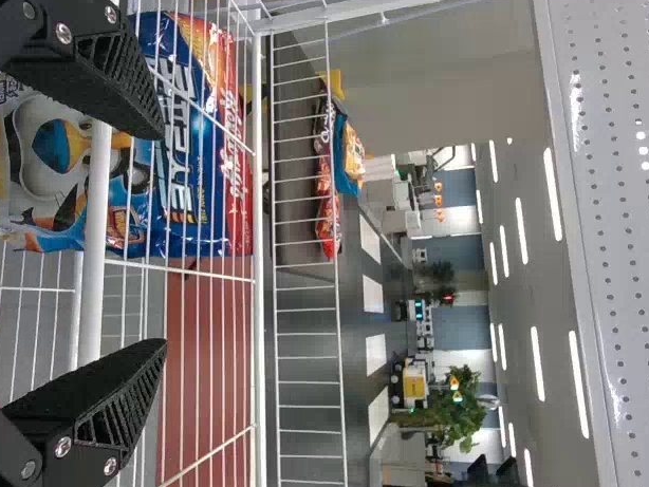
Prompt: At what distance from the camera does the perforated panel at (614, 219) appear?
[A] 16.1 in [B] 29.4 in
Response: A

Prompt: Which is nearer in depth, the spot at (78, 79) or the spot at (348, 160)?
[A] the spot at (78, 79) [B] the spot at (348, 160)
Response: A

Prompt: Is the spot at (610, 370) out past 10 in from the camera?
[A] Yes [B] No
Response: A

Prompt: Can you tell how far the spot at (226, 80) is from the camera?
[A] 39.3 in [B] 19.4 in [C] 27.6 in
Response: B

